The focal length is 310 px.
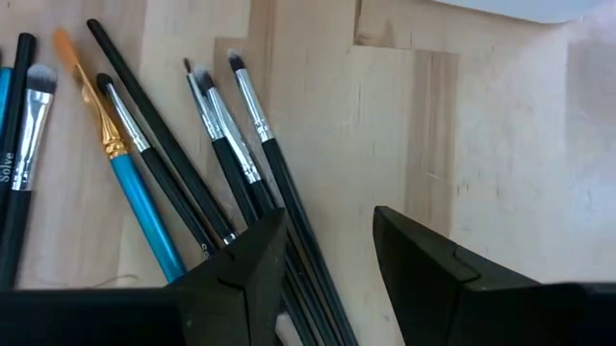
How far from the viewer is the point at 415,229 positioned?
87mm

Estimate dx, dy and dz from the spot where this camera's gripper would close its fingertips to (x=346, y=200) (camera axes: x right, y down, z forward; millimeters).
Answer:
(5, -8, 15)

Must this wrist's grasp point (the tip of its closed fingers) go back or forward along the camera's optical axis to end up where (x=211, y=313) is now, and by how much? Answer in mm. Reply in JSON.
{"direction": "back", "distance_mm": 65}

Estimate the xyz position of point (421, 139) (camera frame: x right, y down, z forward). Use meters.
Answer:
(0.046, -0.013, 0.125)

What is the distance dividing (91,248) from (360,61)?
0.430 ft

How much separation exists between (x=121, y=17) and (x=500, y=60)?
0.515 feet

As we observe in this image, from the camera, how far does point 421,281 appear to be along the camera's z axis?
0.077 metres

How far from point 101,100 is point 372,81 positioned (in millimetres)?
110

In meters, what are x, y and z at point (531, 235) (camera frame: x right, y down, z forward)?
(0.088, 0.024, 0.122)

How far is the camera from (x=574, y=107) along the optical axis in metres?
0.125

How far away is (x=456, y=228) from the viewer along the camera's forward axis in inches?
4.82

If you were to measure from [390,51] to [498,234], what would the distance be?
84 mm

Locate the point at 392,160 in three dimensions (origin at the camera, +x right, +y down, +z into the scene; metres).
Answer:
(0.034, -0.005, 0.124)

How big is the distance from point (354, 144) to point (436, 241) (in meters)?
0.057

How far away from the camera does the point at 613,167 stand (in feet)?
0.403

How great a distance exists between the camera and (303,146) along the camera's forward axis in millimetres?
125

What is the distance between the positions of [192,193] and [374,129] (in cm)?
7.6

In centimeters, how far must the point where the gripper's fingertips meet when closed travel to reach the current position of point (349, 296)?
3.2

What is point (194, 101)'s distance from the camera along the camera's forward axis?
0.126m

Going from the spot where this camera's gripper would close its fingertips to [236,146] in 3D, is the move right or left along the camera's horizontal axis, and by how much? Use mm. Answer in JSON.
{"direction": "left", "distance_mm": 38}

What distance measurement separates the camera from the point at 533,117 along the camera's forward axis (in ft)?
0.409

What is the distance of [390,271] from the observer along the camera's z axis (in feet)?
0.317
